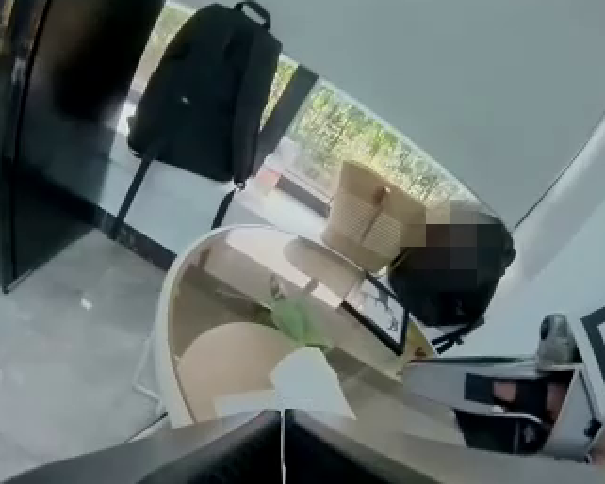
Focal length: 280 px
The vector from the surface at (328, 145) to the surface at (509, 78) has a length of 70.9 cm.
Measured from the camera, the surface at (502, 287) sits behind the surface at (317, 14) by 14.3 cm.
Comparing the surface at (449, 179) with the surface at (353, 281), the nearer to the camera is the surface at (353, 281).
